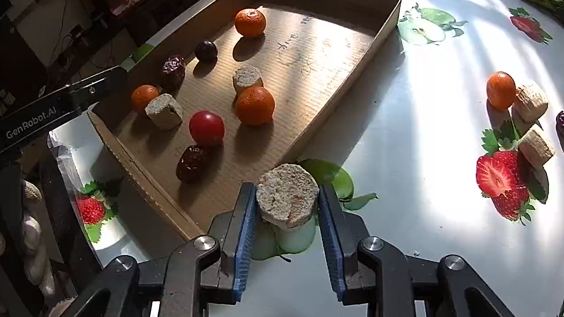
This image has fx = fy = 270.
- Do you know how wide the dark date at <193, 163> is?
- My estimate is 0.9 inches.
- Kindly provide the distance between the cardboard tray at <327, 26> and the dark date at <193, 163>.
- About 8.1 inches, straight-line.
